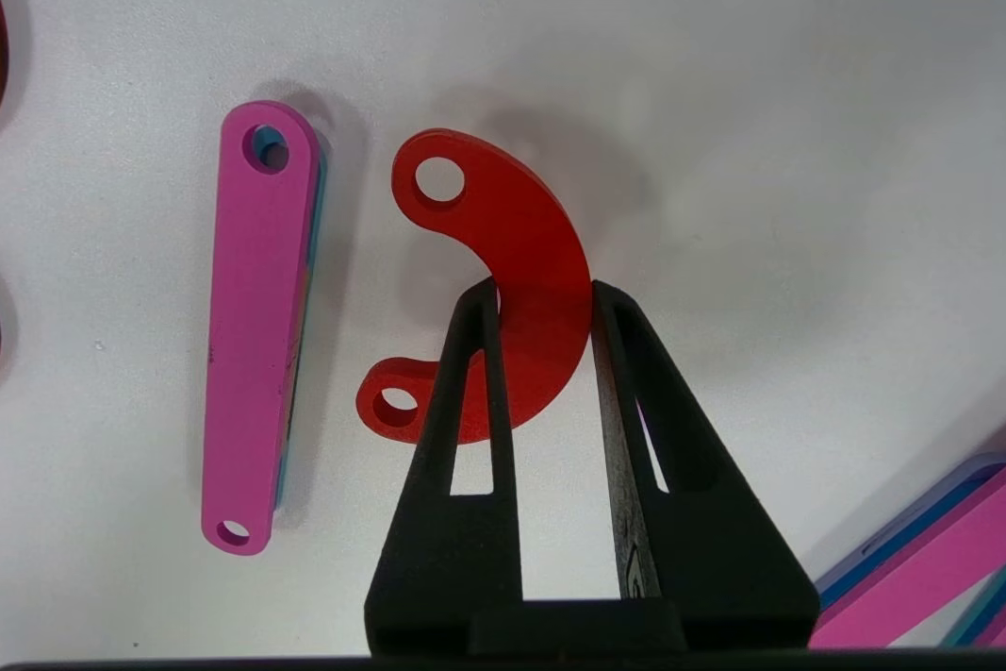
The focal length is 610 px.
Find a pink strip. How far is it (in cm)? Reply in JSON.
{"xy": [264, 195], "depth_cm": 12.7}
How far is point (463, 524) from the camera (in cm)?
7.5
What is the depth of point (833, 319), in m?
0.140
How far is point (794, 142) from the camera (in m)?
0.123
